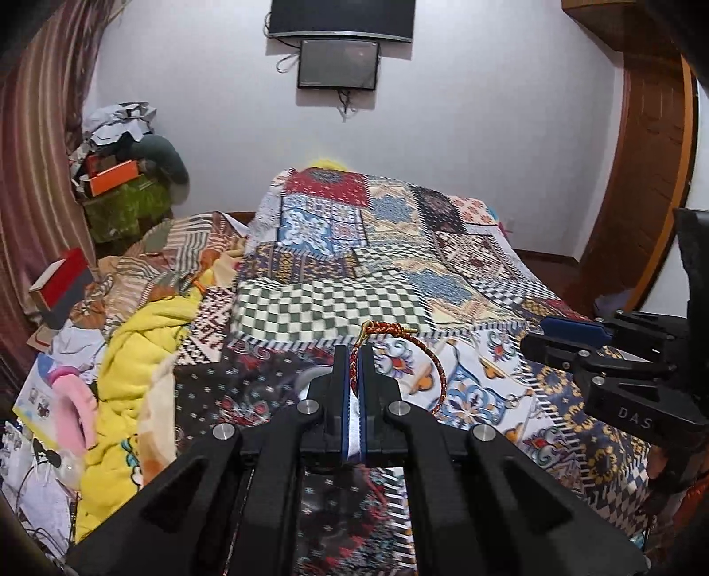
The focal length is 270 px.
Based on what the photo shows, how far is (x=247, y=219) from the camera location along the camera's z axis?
931 mm

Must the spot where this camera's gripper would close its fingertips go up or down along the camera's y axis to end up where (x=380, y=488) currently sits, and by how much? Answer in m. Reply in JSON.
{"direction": "down", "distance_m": 0.140}

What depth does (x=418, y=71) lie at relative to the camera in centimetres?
108.7

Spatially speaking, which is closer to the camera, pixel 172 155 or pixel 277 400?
pixel 277 400

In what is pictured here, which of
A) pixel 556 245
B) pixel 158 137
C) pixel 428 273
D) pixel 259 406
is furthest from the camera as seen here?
pixel 556 245

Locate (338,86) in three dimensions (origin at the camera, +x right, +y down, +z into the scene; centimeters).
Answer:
(-8.6, -98.5, 108.3)

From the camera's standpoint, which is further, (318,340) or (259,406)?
(318,340)

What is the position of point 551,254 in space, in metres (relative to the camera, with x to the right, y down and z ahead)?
(1.635, -0.264, 1.847)

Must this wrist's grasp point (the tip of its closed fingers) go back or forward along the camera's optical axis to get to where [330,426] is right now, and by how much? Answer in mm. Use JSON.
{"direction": "back", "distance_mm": 58}

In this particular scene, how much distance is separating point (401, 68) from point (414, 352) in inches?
57.27

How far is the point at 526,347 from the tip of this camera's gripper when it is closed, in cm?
11.5

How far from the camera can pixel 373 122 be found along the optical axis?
4.166ft

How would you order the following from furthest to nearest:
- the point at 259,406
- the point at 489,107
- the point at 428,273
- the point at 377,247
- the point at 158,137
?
1. the point at 489,107
2. the point at 158,137
3. the point at 377,247
4. the point at 428,273
5. the point at 259,406

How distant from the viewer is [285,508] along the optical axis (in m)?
0.04

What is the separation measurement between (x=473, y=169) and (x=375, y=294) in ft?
4.79

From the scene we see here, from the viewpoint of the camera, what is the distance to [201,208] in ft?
4.86

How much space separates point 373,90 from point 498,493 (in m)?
1.49

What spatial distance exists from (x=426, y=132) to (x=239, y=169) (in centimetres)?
108.0

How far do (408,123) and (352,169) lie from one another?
41.3cm

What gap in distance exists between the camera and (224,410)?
0.735ft

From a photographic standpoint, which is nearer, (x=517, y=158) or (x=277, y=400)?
(x=277, y=400)

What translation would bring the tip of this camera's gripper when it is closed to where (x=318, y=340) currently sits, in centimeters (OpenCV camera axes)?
(-4.4, 3.0, 18.4)

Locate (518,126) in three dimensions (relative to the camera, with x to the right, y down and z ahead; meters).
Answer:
(1.007, -0.980, 1.249)

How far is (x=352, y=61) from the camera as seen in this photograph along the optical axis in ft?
3.28

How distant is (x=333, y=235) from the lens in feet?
2.12

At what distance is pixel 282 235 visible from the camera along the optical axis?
0.58m

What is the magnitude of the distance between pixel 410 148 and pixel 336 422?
155.5cm
